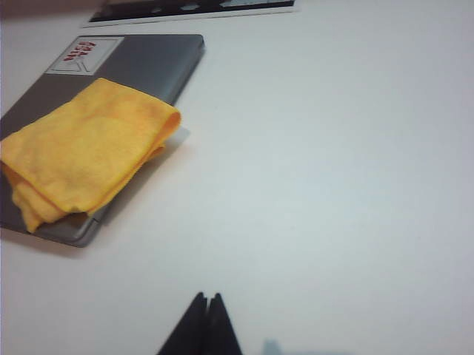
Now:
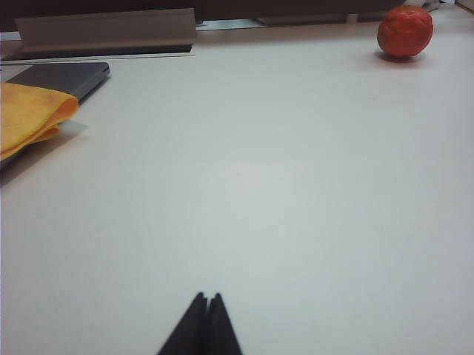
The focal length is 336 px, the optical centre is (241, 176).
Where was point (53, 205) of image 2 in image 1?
[169, 247]
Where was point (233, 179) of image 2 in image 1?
[359, 235]
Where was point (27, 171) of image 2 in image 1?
[139, 195]
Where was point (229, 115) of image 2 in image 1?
[348, 122]
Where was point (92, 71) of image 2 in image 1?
[187, 52]
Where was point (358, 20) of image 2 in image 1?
out of view
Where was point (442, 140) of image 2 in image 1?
out of view
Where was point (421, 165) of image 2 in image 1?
out of view
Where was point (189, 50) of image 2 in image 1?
[292, 3]
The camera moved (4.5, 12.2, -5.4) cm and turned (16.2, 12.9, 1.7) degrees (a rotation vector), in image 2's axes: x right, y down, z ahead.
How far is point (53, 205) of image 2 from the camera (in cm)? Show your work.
Match in image 1: (169, 247)
Lens distortion: small
With the camera's turn undone = (169, 247) rotated by (-16.2, -12.9, -1.7) degrees = (74, 371)
Parallax in y = 371 − 205 = 166 px
Pixels from centre = 371 − 176 = 195 px
Depth = (focal length × move down − pixels from centre × move ahead) / parallax = (336 × 12.2 − 195 × (-5.4)) / 166 = (4099.2 − (-1053)) / 166 = 5152.2 / 166 = 31.0 cm
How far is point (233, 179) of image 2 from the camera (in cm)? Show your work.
Match in image 1: (359, 235)
Lens distortion: small
With the camera's turn undone = (359, 235) rotated by (-16.2, -12.9, -1.7) degrees = (289, 332)
Parallax in y = 332 − 179 = 153 px
Pixels from centre = 332 − 176 = 156 px
Depth = (focal length × move down − pixels from centre × move ahead) / parallax = (336 × 12.2 − 156 × (-5.4)) / 153 = (4099.2 − (-842.4)) / 153 = 4941.6 / 153 = 32.3 cm
